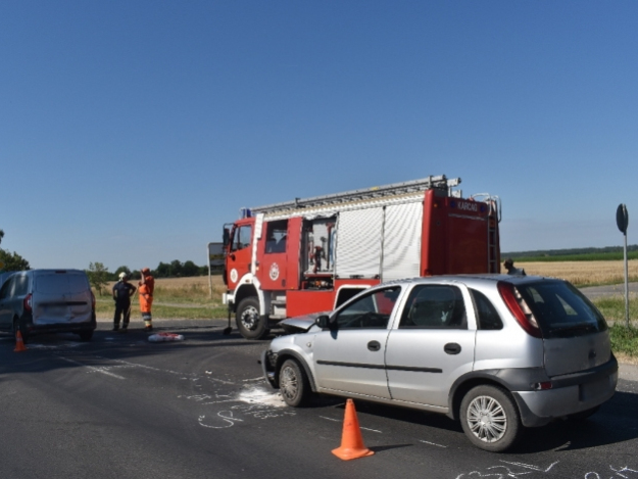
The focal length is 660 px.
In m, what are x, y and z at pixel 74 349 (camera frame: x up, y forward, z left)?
(-2.43, 14.39, 5.40)

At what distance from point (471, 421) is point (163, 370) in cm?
651

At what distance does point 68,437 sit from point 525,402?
446 centimetres

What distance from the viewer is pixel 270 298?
15071 millimetres

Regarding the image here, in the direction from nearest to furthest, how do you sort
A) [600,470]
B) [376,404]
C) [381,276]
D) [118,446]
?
[600,470] < [118,446] < [376,404] < [381,276]

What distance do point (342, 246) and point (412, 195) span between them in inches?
75.8

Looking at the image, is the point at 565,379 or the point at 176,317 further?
the point at 176,317

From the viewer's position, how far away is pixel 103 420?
292 inches

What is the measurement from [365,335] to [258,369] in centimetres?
446

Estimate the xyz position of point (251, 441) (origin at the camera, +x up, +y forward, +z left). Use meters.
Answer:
(-1.96, 6.41, 0.66)

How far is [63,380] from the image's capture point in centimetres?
1017

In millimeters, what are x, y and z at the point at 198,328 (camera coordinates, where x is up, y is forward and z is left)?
(-2642, 19554, 3582)

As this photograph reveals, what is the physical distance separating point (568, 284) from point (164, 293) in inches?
1626

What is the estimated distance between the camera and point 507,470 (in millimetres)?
5363

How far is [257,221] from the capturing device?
15.5 metres

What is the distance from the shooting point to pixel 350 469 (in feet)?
18.1

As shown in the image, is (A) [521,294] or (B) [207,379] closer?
(A) [521,294]

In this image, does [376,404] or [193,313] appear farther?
[193,313]

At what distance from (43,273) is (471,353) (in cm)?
1257

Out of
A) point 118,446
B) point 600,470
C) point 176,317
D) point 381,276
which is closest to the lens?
point 600,470

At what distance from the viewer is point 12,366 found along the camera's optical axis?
1197 centimetres

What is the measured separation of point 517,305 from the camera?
586cm

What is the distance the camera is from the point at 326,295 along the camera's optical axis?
13405 millimetres
